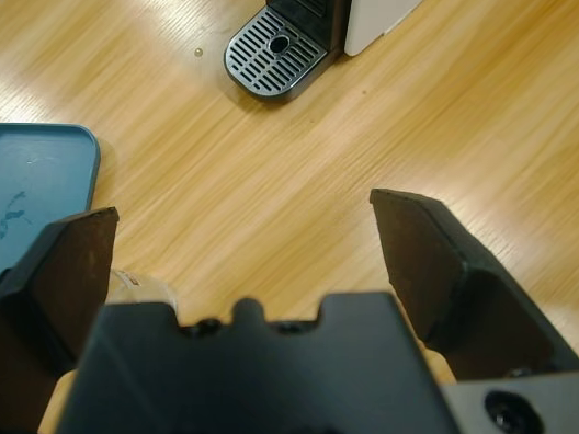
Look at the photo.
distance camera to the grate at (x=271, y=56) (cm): 30.9
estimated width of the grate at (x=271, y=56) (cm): 7.4
